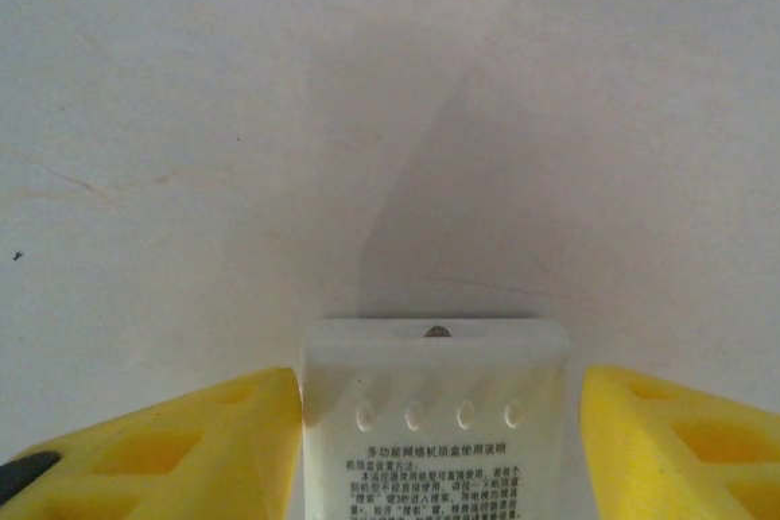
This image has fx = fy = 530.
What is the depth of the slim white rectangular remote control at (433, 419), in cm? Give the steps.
Real size ≈ 4.7 cm
Edge pixels: (303, 419), (563, 419)
Size in the image = 563 - 303 = 260 px
Depth = focal length * real size / size in the image = 530 * 4.7 / 260 = 9.6 cm
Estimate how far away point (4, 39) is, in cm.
9.0
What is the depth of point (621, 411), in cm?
7.5
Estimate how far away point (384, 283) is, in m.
0.10
